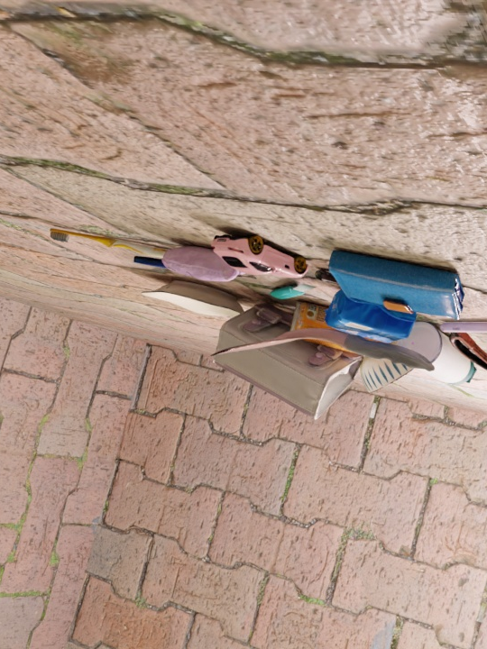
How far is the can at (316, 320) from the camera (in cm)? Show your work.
Opposite edges: (296, 302), (350, 351)
True size parallel to the image plane ≈ 11.2 cm
Apparent size = √((350 − 296)² + (351 − 302)²) = 73 px
Focal length ≈ 830 px
Distance from the camera = focal length × true size / apparent size = 830 × 11.2 / 73 = 127.3 cm
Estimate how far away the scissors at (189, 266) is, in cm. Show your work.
Opposite edges: (134, 257), (259, 274)
True size parallel to the image plane ≈ 16.9 cm
Apparent size = √((259 − 134)² + (274 − 257)²) = 126 px
Distance from the camera = focal length × true size / apparent size = 830 × 16.9 / 126 = 111.3 cm
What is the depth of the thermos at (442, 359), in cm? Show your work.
Opposite edges: (411, 330), (468, 381)
True size parallel to the image plane ≈ 11.8 cm
Apparent size = √((468 − 411)² + (381 − 330)²) = 76 px
Distance from the camera = focal length × true size / apparent size = 830 × 11.8 / 76 = 128.9 cm
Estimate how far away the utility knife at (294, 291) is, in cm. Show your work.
Opposite edges: (269, 295), (314, 287)
True size parallel to the image plane ≈ 6.2 cm
Apparent size = √((314 − 269)² + (295 − 287)²) = 46 px
Distance from the camera = focal length × true size / apparent size = 830 × 6.2 / 46 = 111.9 cm
